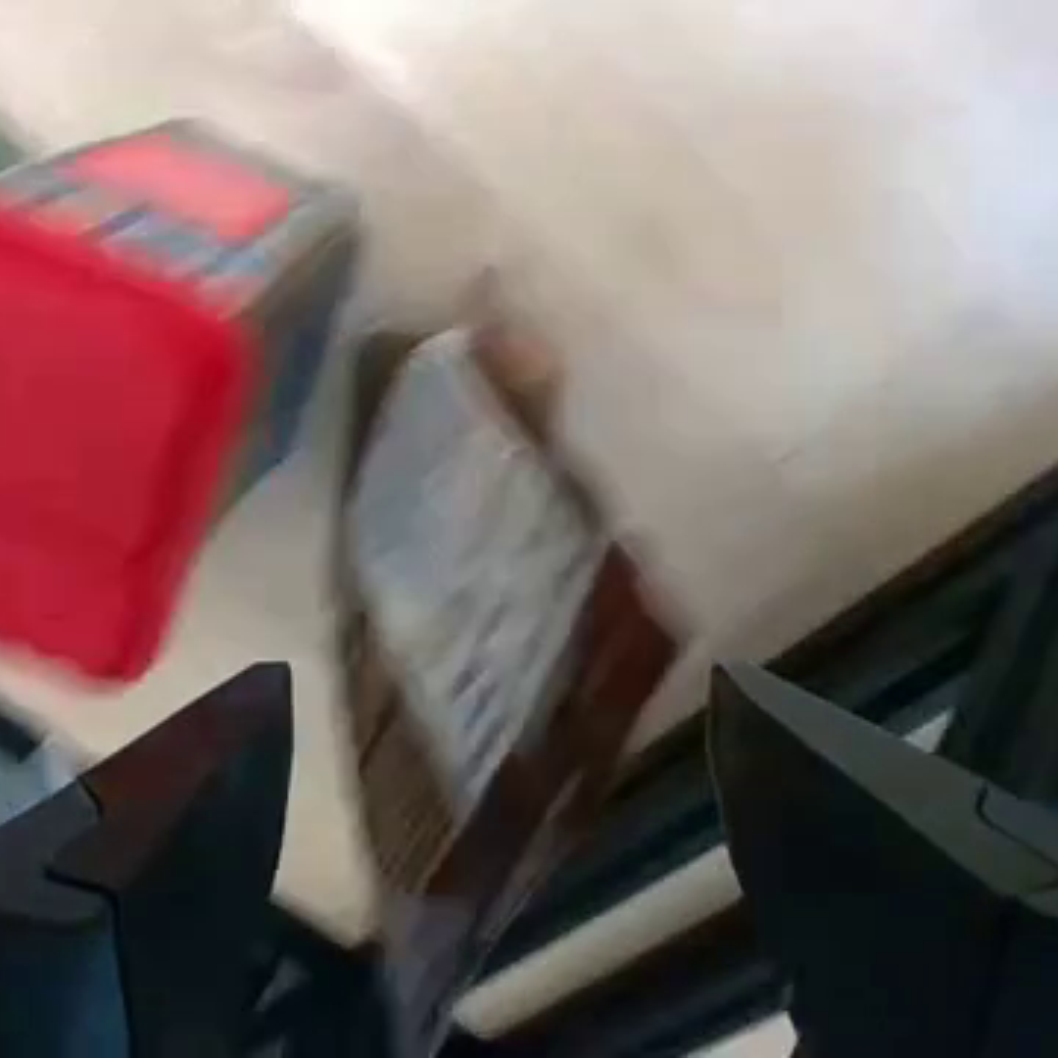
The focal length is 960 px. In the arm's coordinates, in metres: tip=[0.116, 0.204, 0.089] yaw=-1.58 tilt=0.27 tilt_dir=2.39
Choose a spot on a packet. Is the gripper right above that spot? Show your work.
Packet: pixel (465, 645)
Going straight down, the gripper lands at: (503, 679)
Offset right in the picture: about -0.006 m
Offset up in the picture: about -0.001 m
Picture right, in the arm's axes = (cos(yaw), sin(yaw)) = (cos(-1.58), sin(-1.58)) = (-0.009, -1.000)
Picture up, in the arm's axes = (-sin(yaw), cos(yaw)) = (1.000, -0.009)
Move = offset right * picture right + offset up * picture up = -0.006 * (-0.009, -1.000) + (-0.001) * (1.000, -0.009) = (-0.001, 0.006) m
New position = tip + move = (0.116, 0.204) + (-0.001, 0.006) = (0.115, 0.210) m
Distance to move = sqrt((-0.001)^2 + 0.006^2) = 0.006 m
Lined up (within 0.02 m)? 0.006 < 0.02, so yes
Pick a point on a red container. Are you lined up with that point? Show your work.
Red container: pixel (69, 383)
Going straight down, the gripper lands at: (503, 679)
Offset right in the picture: about -0.058 m
Offset up in the picture: about 0.026 m
Picture right, in the arm's axes = (cos(yaw), sin(yaw)) = (cos(-1.58), sin(-1.58)) = (-0.009, -1.000)
Picture up, in the arm's axes = (-sin(yaw), cos(yaw)) = (1.000, -0.009)
Move = offset right * picture right + offset up * picture up = -0.058 * (-0.009, -1.000) + 0.026 * (1.000, -0.009) = (0.027, 0.058) m
New position = tip + move = (0.116, 0.204) + (0.027, 0.058) = (0.143, 0.262) m
Distance to move = sqrt(0.027^2 + 0.058^2) = 0.064 m
Lined up (within 0.02 m)? 0.064 >= 0.02, so no
